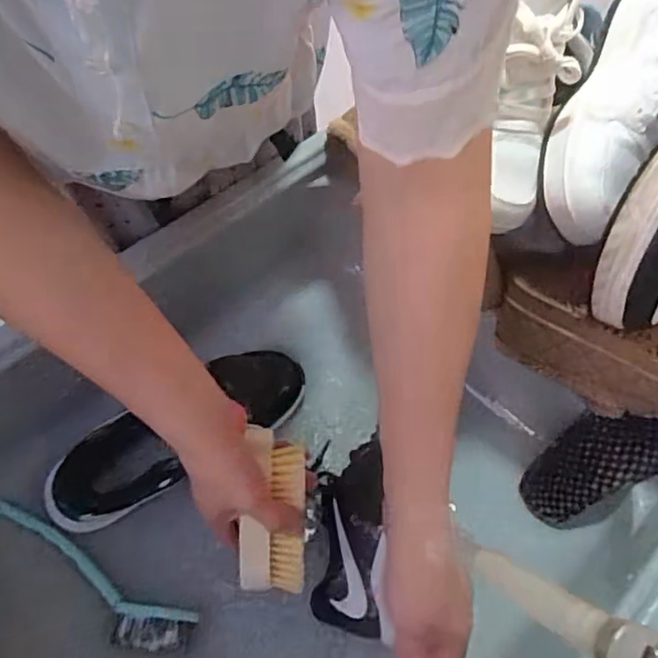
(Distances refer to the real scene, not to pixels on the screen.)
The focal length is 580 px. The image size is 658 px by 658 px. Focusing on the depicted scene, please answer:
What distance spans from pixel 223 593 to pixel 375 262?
1.297 feet

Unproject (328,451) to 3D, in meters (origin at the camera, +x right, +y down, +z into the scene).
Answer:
(-0.001, 0.129, 0.658)

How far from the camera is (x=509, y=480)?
63.0 centimetres

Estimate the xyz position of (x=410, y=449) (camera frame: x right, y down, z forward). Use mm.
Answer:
(54, 77, 396)

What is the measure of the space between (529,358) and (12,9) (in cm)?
47.0

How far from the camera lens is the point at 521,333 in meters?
0.529

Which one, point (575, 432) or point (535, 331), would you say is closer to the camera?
point (535, 331)

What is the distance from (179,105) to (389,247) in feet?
0.493

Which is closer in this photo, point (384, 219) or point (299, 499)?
point (384, 219)

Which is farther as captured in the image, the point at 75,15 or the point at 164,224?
the point at 164,224

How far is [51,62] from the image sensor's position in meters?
0.262

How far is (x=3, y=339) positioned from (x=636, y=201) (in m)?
0.518

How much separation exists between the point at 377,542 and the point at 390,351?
231 millimetres

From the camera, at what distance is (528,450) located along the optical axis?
0.626 m

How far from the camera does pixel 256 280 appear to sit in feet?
2.275

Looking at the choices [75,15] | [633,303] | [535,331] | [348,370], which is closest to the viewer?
[75,15]

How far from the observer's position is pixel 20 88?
0.274 m

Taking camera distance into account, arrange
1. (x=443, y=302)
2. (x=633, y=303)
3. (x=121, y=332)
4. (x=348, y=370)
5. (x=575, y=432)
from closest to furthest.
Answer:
(x=443, y=302) < (x=121, y=332) < (x=633, y=303) < (x=575, y=432) < (x=348, y=370)

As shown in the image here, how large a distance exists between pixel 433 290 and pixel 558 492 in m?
0.330

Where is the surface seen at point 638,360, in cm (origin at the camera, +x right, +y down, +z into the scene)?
(25.2, 2.3, 48.3)

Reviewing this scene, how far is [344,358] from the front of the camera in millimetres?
686

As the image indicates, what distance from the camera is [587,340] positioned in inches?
19.69

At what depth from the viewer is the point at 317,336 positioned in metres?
0.693
